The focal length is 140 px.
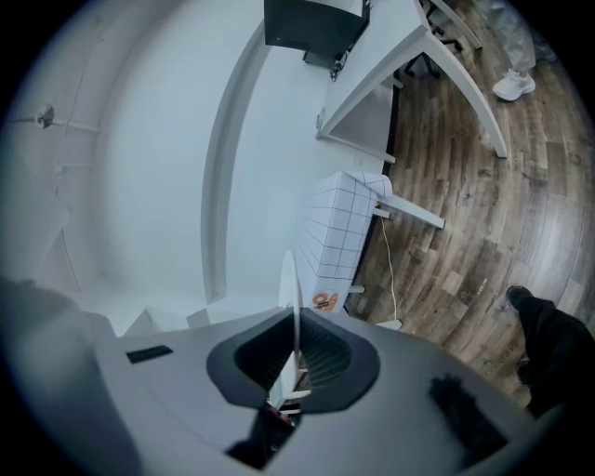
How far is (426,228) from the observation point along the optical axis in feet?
2.249

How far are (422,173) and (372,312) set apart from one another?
111.5 centimetres

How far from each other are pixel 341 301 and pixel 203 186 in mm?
1037

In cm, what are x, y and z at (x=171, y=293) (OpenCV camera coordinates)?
(-116.1, 52.1, 97.5)

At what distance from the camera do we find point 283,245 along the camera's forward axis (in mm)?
1119

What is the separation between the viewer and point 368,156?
0.987 m

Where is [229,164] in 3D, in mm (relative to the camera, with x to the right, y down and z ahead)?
(-499, -526, 892)

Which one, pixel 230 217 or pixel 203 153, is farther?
pixel 230 217

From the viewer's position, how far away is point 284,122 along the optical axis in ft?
2.786

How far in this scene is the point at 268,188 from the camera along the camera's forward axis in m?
0.979

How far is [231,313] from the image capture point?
109.5 centimetres

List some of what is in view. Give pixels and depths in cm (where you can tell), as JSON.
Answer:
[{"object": "plate", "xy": [289, 289]}, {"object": "table", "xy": [340, 232], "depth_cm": 46.8}]

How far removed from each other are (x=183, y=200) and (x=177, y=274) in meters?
0.624

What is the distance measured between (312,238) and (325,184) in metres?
0.243

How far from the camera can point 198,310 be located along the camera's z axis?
98.7 centimetres

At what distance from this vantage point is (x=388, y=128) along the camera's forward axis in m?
0.915

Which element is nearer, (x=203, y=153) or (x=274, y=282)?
(x=203, y=153)

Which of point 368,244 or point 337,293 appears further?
point 368,244
